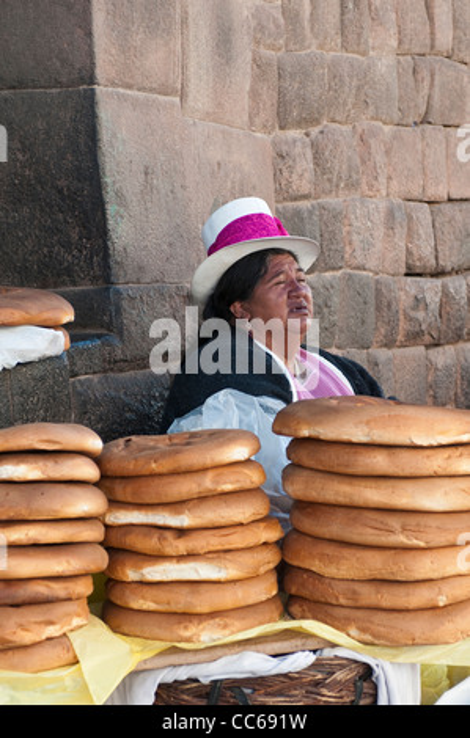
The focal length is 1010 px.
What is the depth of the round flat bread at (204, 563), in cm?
220.7
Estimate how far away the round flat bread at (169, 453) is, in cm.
225.6
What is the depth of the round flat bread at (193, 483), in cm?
221.5
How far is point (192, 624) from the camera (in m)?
2.199
